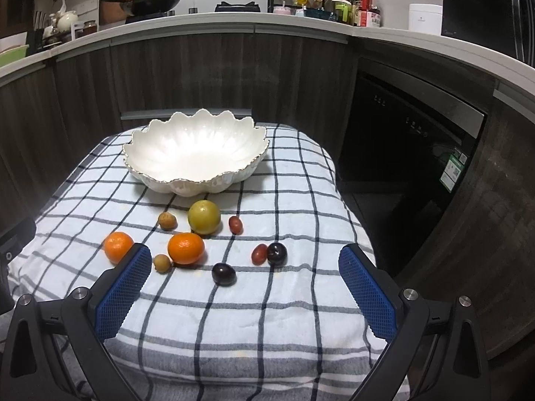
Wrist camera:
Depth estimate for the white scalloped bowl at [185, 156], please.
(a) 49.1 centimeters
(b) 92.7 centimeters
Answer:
(a) 49.1 centimeters
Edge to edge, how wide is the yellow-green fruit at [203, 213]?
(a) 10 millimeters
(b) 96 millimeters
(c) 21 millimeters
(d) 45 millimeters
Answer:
(d) 45 millimeters
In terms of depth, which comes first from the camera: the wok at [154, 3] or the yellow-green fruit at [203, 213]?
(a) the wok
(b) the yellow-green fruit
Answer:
(b) the yellow-green fruit
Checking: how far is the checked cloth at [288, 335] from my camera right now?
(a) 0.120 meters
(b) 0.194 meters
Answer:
(b) 0.194 meters
